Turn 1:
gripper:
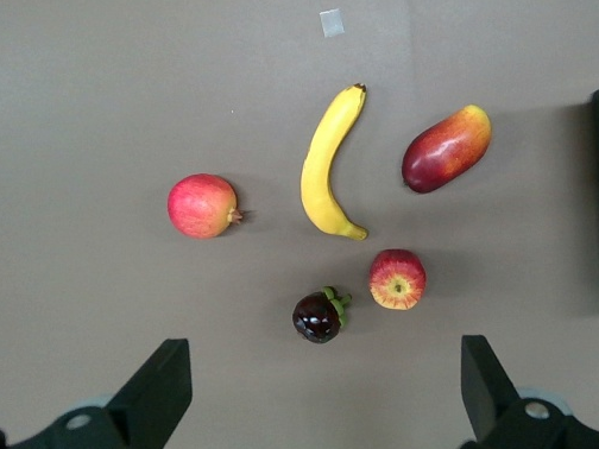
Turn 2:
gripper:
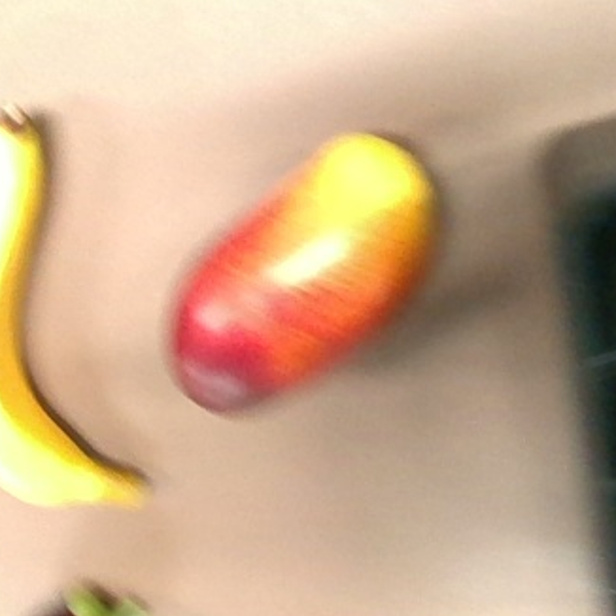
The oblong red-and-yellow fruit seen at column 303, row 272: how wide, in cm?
6.0
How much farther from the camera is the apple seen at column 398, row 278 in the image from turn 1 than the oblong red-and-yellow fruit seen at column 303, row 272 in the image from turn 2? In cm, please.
29.5
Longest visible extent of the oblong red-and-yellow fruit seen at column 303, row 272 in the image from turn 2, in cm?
11.6
